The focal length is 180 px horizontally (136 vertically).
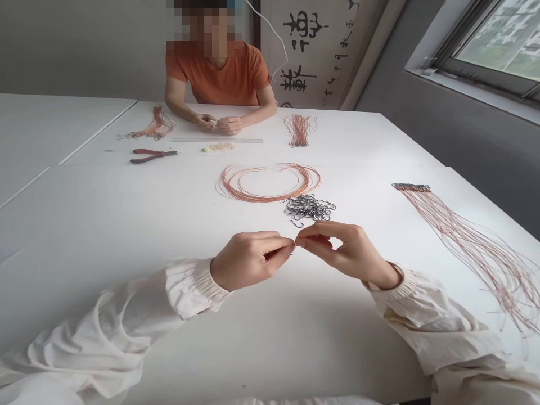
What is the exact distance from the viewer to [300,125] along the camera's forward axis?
75.5 centimetres

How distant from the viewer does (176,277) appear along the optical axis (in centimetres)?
21.0

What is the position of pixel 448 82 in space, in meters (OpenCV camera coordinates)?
(0.833, -0.739, 0.763)

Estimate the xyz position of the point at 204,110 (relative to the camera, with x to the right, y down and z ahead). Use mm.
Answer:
(-307, -583, 869)

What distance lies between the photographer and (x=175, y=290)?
197 mm

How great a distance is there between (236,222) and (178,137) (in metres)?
0.498

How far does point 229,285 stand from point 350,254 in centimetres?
14.9

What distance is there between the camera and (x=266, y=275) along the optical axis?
0.208m

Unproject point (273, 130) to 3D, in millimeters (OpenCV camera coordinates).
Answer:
(19, -385, 712)

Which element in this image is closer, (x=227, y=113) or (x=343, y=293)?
(x=343, y=293)

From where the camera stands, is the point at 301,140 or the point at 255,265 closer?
the point at 255,265

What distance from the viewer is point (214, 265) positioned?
0.712ft

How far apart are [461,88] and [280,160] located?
944 millimetres

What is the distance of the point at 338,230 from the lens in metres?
0.207

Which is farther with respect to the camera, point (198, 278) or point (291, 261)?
point (291, 261)

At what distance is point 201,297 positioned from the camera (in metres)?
0.202

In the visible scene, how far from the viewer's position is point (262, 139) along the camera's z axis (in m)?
0.658

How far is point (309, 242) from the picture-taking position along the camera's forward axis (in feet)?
0.766

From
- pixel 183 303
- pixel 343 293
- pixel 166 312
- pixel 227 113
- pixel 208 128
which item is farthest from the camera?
pixel 227 113

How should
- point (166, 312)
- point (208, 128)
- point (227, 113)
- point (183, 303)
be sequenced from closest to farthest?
1. point (183, 303)
2. point (166, 312)
3. point (208, 128)
4. point (227, 113)

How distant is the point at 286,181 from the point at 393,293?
1.252 ft

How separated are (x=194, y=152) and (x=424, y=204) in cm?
71.1

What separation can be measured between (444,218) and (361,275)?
432 mm
